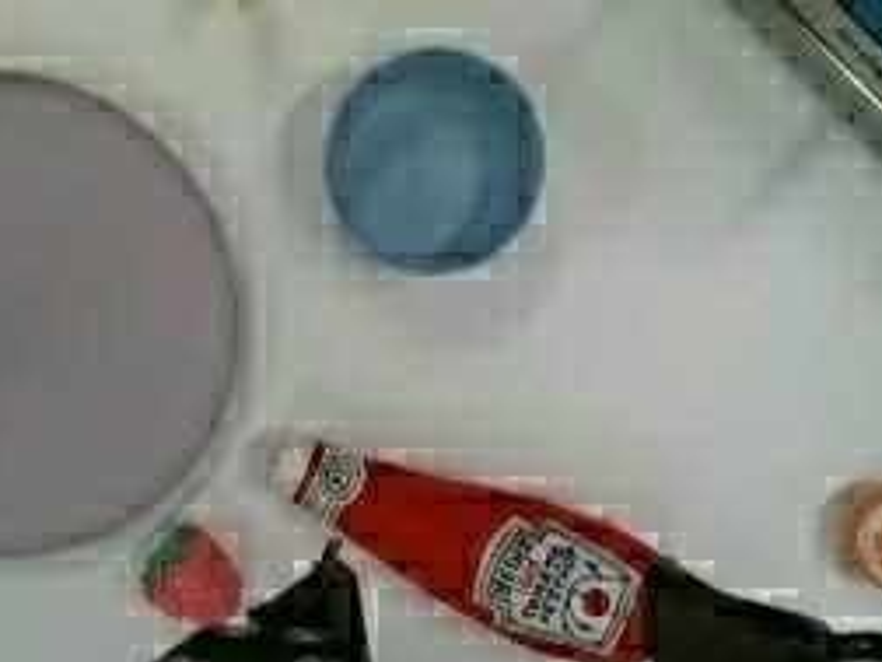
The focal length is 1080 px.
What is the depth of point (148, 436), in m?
0.555
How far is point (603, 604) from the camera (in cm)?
50.2
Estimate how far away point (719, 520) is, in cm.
57.9
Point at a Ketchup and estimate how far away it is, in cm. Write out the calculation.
Location: (530, 565)
Edges: (446, 600), (485, 487)
Size in pixels = sqrt((485 - 446)^2 + (600 - 487)^2) = 120 px
Actual size: about 5.9 cm
Distance from the camera = focal length * actual size / size in pixels = 1080 * 5.9 / 120 = 53.1 cm
